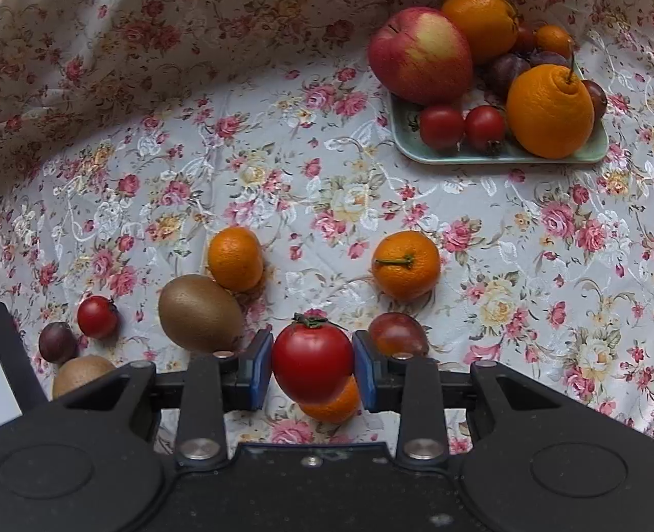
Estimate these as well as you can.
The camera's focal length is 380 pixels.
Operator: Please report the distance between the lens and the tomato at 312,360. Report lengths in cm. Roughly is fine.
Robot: 12 centimetres.
